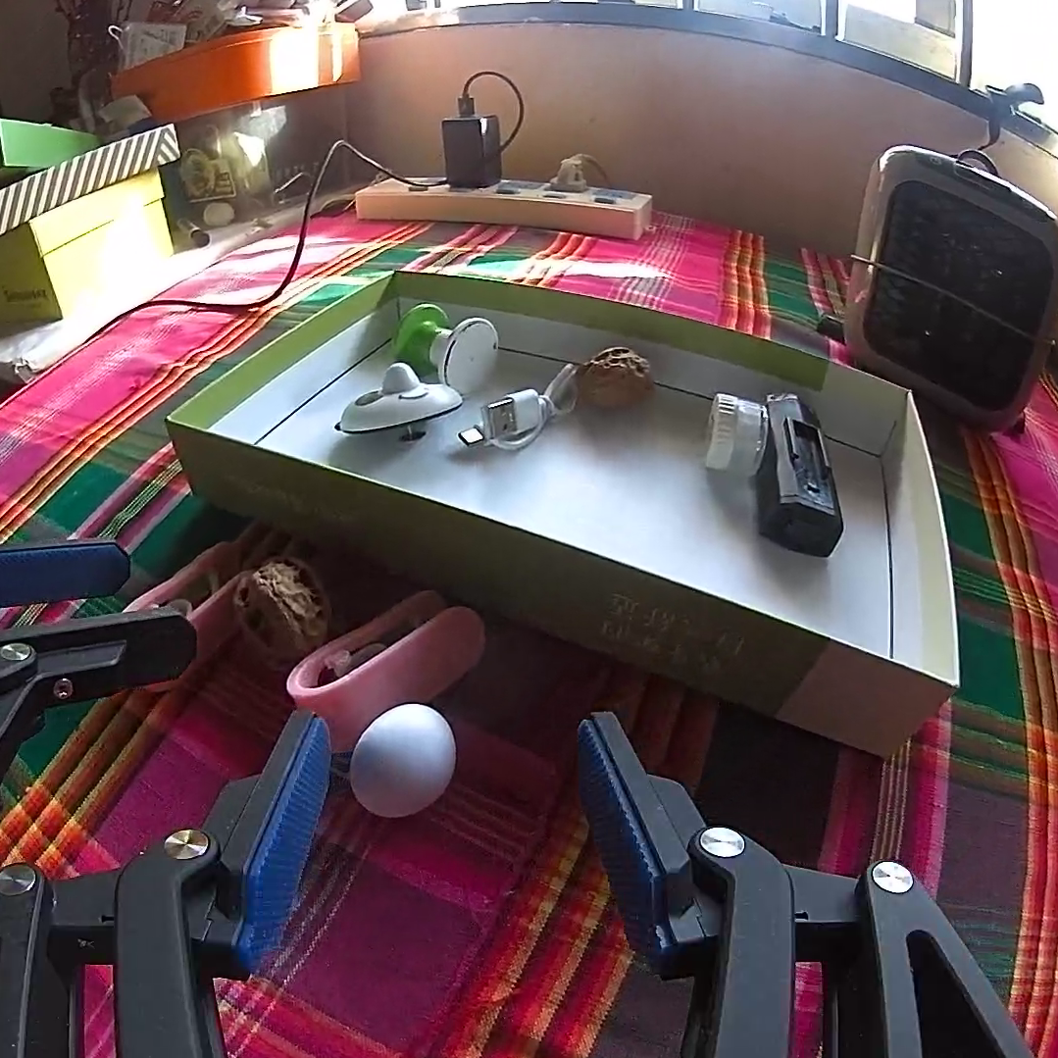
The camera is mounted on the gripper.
the power strip distance from viewpoint - 389 millimetres.
width of the ball @ (404, 756) - 22 millimetres.
the plaid cloth camera distance - 110 millimetres.
true distance the power strip @ (600, 212) to the ball @ (404, 756) - 433 millimetres.
